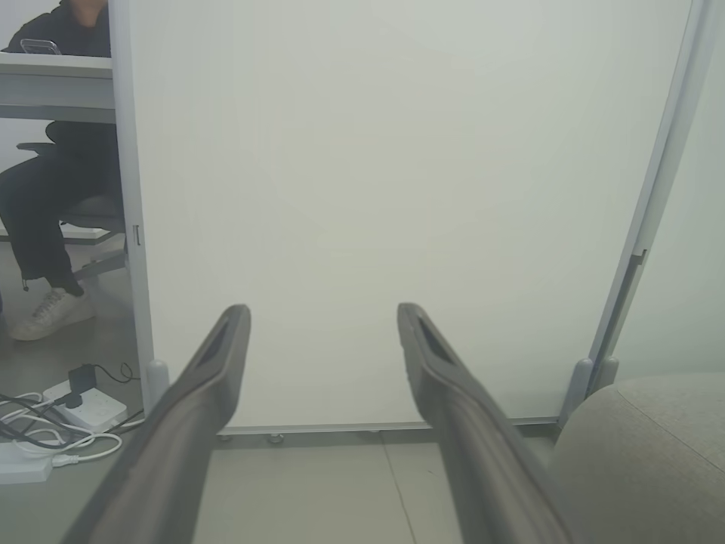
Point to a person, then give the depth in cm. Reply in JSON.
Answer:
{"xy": [50, 188], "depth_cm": 111.9}

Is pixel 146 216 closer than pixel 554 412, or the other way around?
pixel 146 216

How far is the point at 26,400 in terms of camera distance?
846mm

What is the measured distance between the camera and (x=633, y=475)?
50.1 centimetres

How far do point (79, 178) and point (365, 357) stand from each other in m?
1.21

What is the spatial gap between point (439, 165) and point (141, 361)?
67.2 cm

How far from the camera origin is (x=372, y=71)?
60.6 centimetres

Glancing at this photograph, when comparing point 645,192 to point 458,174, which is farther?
point 645,192

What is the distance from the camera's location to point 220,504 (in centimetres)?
66.2

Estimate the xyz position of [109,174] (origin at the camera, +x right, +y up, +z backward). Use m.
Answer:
(-0.918, 0.358, -1.267)

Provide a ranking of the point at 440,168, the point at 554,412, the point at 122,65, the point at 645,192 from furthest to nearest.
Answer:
the point at 554,412 > the point at 645,192 > the point at 440,168 > the point at 122,65

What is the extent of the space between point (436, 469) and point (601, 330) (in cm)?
49.6

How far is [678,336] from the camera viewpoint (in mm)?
937

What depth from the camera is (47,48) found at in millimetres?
884

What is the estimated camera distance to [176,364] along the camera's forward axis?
68.2cm

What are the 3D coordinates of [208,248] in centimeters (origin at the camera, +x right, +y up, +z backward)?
(-27.0, 4.1, -63.2)

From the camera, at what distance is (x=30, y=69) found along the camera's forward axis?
0.54m

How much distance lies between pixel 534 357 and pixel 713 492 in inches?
17.70
